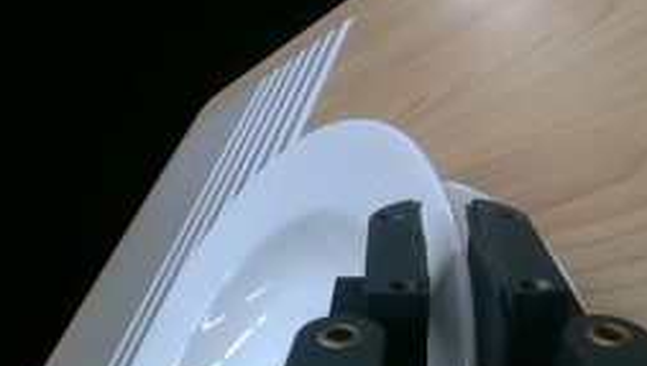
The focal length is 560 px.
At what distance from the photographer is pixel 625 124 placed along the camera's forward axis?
7.79 inches

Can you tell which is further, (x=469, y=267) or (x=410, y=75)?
(x=410, y=75)

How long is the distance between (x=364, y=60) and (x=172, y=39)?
1.144 metres

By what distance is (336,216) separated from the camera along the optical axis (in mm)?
190

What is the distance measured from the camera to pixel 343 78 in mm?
454

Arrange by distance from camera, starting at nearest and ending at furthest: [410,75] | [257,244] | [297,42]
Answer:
[257,244], [410,75], [297,42]

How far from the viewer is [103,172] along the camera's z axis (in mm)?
1381

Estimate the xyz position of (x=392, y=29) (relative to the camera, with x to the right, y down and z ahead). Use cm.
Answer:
(5.5, -12.1, 44.2)

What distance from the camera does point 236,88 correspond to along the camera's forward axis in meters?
0.714

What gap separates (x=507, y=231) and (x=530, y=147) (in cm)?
15.6

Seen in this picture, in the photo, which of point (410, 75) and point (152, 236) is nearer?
point (410, 75)

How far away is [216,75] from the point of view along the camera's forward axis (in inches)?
60.79

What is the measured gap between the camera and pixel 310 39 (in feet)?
1.966

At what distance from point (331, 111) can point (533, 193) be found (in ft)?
0.781

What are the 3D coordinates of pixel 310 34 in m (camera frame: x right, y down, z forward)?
(-0.012, -0.159, 0.614)

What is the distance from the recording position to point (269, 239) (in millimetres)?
219

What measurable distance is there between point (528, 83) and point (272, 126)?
290 millimetres

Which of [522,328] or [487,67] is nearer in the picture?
[522,328]

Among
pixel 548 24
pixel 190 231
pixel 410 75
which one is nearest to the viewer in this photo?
pixel 548 24

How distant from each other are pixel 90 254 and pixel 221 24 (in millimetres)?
665

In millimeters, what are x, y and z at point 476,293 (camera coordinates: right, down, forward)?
(24, 17, 85)

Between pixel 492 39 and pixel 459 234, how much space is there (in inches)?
9.68

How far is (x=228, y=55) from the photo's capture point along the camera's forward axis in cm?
155.2
